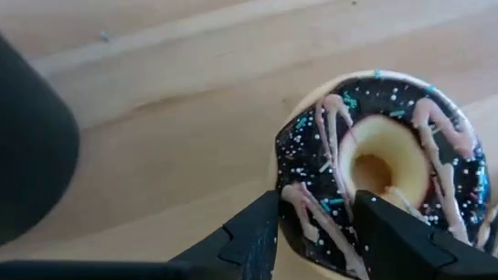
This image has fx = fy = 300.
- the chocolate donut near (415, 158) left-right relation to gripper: right
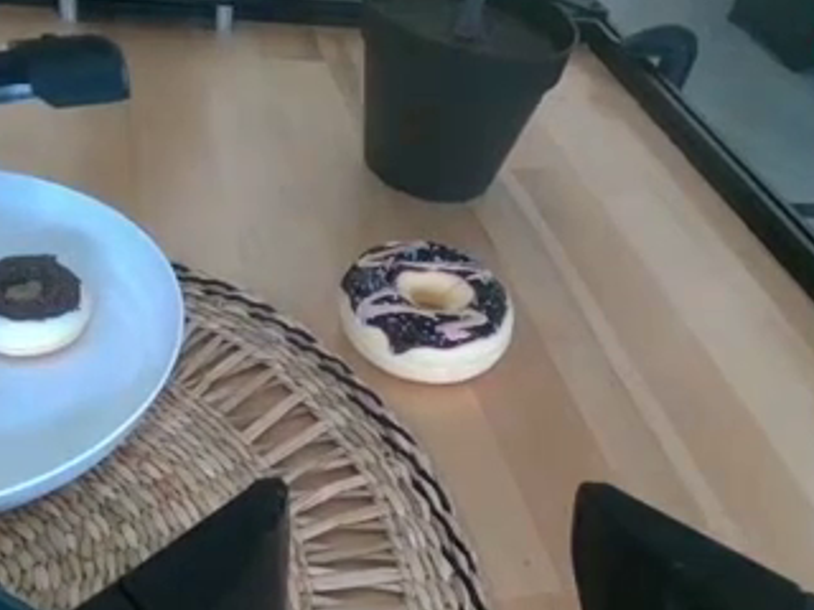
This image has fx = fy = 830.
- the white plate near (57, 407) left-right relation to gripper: left
